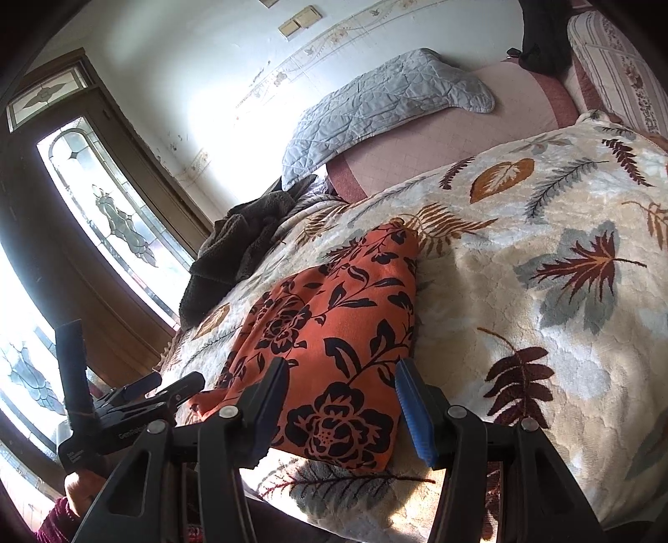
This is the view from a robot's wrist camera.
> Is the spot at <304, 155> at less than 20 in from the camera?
No.
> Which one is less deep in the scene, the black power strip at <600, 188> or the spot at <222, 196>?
Not in this picture.
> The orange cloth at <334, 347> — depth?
Approx. 8.3 in.
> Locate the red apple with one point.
Not in the image.
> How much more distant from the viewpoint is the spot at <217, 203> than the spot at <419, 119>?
Approx. 30.8 in.
